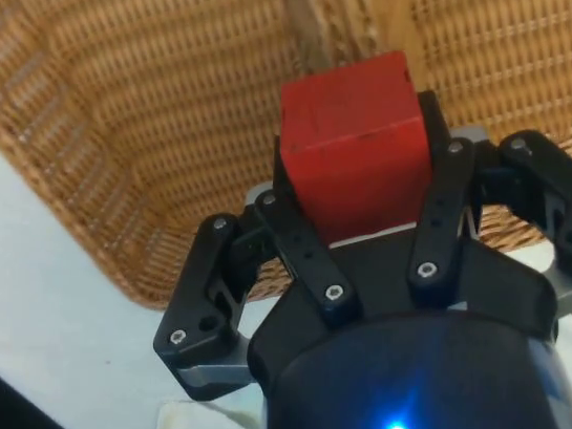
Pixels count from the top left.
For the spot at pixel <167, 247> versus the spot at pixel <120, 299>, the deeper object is the spot at pixel <120, 299>.
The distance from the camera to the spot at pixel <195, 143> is 40.7 cm.
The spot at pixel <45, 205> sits 37.5 cm from the camera.
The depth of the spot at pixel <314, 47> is 31.8 cm.
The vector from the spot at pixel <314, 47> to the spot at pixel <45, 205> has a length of 18.2 cm.
